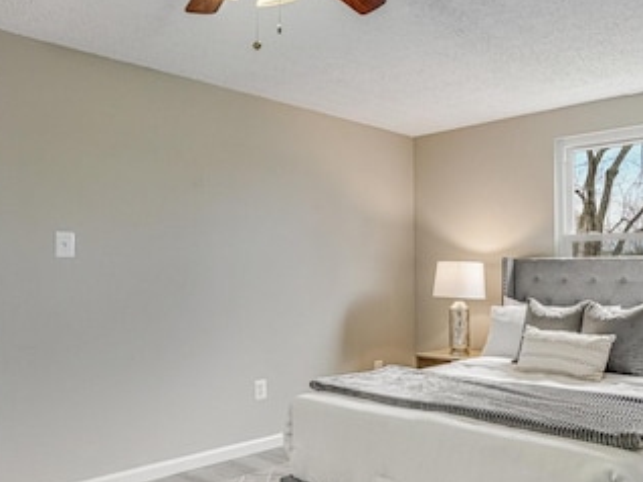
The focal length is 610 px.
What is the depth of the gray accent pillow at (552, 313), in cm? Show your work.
Edge pixels: (525, 313), (583, 316)
Actual span ~ 35.6 cm
Span in the image = sqrt((583 - 525)**2 + (316 - 313)**2) = 58 px
Depth = focal length * actual span / span in the image = 610 * 35.6 / 58 = 374.4 cm
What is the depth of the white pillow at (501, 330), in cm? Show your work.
Edge pixels: (512, 301), (501, 358)
Actual span ~ 38.6 cm
Span in the image = sqrt((512 - 501)**2 + (358 - 301)**2) = 58 px
Depth = focal length * actual span / span in the image = 610 * 38.6 / 58 = 406.0 cm
